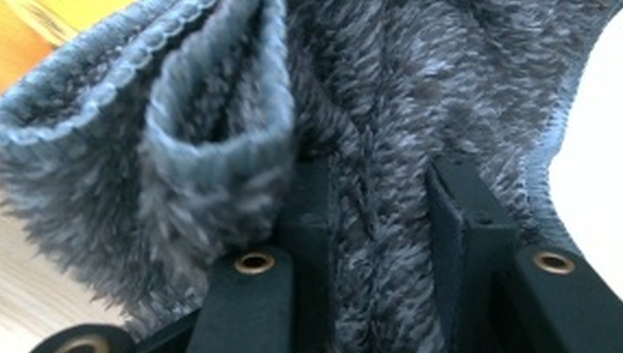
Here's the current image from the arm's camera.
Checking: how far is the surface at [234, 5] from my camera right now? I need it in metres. The camera is 0.077 metres from the surface at [234, 5].
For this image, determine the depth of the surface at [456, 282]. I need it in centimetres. I'd estimate 7.9 centimetres.
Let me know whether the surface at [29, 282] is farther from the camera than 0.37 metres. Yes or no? No.
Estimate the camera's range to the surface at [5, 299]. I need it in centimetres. Approximately 18.1 centimetres.
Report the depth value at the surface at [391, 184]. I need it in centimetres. Close to 10.6 centimetres.
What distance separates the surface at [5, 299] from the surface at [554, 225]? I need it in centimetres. I get 18.7 centimetres.
